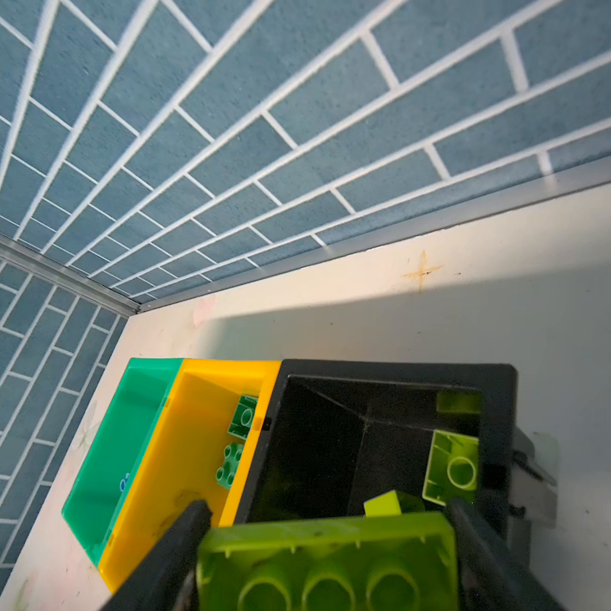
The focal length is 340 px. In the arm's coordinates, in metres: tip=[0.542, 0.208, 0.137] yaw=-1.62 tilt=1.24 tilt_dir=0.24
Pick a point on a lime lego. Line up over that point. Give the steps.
Lime lego: pixel (328, 560)
Spot straight below the gripper: (319, 516)
Gap right in the picture ~ 0.012 m
Gap up in the picture ~ -0.011 m
Picture right, in the arm's axes = (cos(yaw), sin(yaw)) = (cos(-1.62), sin(-1.62)) = (-0.049, -0.999)
Picture up, in the arm's axes = (-sin(yaw), cos(yaw)) = (0.999, -0.049)
Move = gap right * picture right + gap up * picture up = 0.012 * (-0.049, -0.999) + (-0.011) * (0.999, -0.049) = (-0.012, -0.011) m
Target = tip + move = (0.542, 0.208) + (-0.012, -0.011) = (0.530, 0.197) m
Length of the move = sqrt((-0.012)**2 + (-0.011)**2) = 0.016 m
Lined up before moving (within 0.02 m)? 0.016 < 0.02, so yes
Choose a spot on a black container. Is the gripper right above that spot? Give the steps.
Black container: pixel (397, 370)
Spot straight below the gripper: (319, 516)
Gap right in the picture ~ 0.012 m
Gap up in the picture ~ 0.056 m
Picture right, in the arm's axes = (cos(yaw), sin(yaw)) = (cos(-1.62), sin(-1.62)) = (-0.049, -0.999)
Picture up, in the arm's axes = (-sin(yaw), cos(yaw)) = (0.999, -0.049)
Move = gap right * picture right + gap up * picture up = 0.012 * (-0.049, -0.999) + 0.056 * (0.999, -0.049) = (0.055, -0.015) m
Target = tip + move = (0.542, 0.208) + (0.055, -0.015) = (0.597, 0.193) m
Length of the move = sqrt(0.055**2 + (-0.015)**2) = 0.057 m
Lined up (within 0.02 m)? 0.057 >= 0.02, so no
